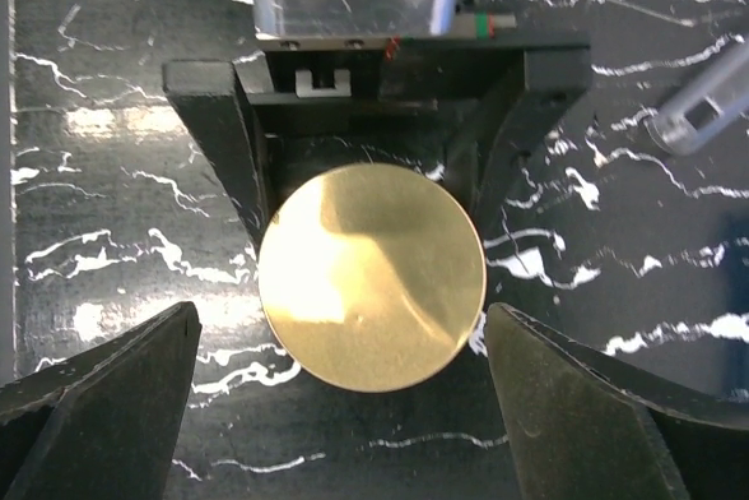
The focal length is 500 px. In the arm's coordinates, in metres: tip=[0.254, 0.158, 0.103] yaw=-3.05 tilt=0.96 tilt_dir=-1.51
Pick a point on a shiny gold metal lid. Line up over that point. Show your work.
Shiny gold metal lid: pixel (373, 263)
Going straight down, the gripper lands at: (338, 312)
Offset right in the image ≈ 0.014 m
Offset up in the image ≈ 0.018 m
Image right, in the arm's axes = (cos(yaw), sin(yaw)) = (cos(-3.05), sin(-3.05)) = (-0.996, -0.091)
Image up, in the arm's axes = (-sin(yaw), cos(yaw)) = (0.091, -0.996)
Move = offset right * image right + offset up * image up = 0.014 * (-0.996, -0.091) + 0.018 * (0.091, -0.996) = (-0.012, -0.019) m
Goal = tip + move = (0.254, 0.158) + (-0.012, -0.019) = (0.242, 0.139) m
Length of the move = sqrt((-0.012)^2 + (-0.019)^2) = 0.022 m
Lined up before moving (within 0.02 m)? 0.022 >= 0.02, so no
